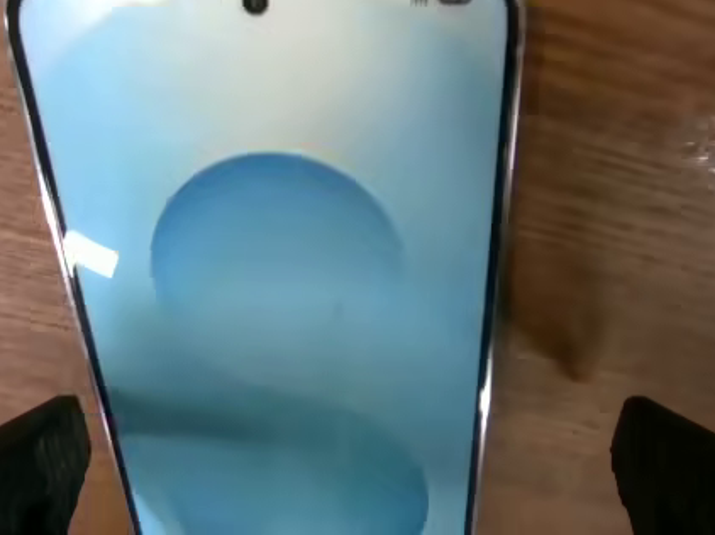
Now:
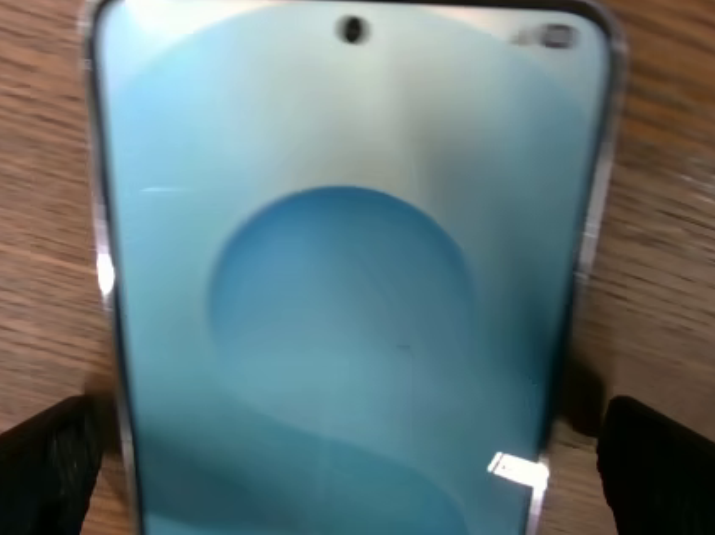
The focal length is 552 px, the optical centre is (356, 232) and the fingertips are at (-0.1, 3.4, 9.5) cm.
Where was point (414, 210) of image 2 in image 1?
[335, 171]
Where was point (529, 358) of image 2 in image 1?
[461, 302]
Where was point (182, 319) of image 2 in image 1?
[130, 284]
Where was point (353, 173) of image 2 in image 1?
[271, 139]
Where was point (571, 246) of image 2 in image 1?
[495, 198]
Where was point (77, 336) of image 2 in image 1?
[46, 304]
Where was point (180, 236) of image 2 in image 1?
[117, 208]
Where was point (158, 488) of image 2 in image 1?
[130, 437]
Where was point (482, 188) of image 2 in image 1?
[395, 146]
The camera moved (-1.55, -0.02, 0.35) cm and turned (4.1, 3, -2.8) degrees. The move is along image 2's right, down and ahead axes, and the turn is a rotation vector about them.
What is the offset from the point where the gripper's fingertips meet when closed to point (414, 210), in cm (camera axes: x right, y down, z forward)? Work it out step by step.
In image 1: (335, 171)
Lens distortion: small
Without the rotation = (335, 171) rotated by (-4.1, -3, 2.8) degrees = (308, 209)
Shift in x = 308 − 414 = -106 px
Pixels from centre = 308 − 356 = -48 px
Depth = (focal length × move right − pixels from centre × move ahead) ÷ shift = (552 × (-1.55) − (-48) × 0.35) ÷ (-106) = (-855.6 − (-16.8)) ÷ (-106) = -838.8 ÷ (-106) = 7.9 cm
Right of the camera = (x − centre x) × depth ÷ focal length = (414 − 356) × 7.9 ÷ 552 = 0.8 cm
Down from the camera = (y − centre y) × depth ÷ focal length = (210 − 232) × 7.9 ÷ 552 = -0.3 cm
From the fingertips = (right, down, depth) − fingertips = (0.8, -0.3, 7.9) − (-0.1, 3.4, 9.5) = (0.9, -3.7, -1.6) cm
If I closed now, would that point be between the fingertips? no
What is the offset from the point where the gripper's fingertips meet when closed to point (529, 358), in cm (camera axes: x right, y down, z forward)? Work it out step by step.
In image 1: (461, 302)
Lens distortion: small
Without the rotation = (461, 302) rotated by (-4.1, -3, 2.8) degrees = (428, 346)
Shift in x = 428 − 529 = -101 px
Pixels from centre = 428 − 356 = 72 px
Depth = (focal length × move right − pixels from centre × move ahead) ÷ shift = (552 × (-1.55) − 72 × 0.35) ÷ (-101) = (-855.6 − 25.2) ÷ (-101) = -880.8 ÷ (-101) = 8.7 cm
Right of the camera = (x − centre x) × depth ÷ focal length = (529 − 356) × 8.7 ÷ 552 = 2.7 cm
Down from the camera = (y − centre y) × depth ÷ focal length = (358 − 232) × 8.7 ÷ 552 = 2.0 cm
From the fingertips = (right, down, depth) − fingertips = (2.7, 2.0, 8.7) − (-0.1, 3.4, 9.5) = (2.8, -1.4, -0.8) cm
If I closed now, would that point be between the fingertips? maybe
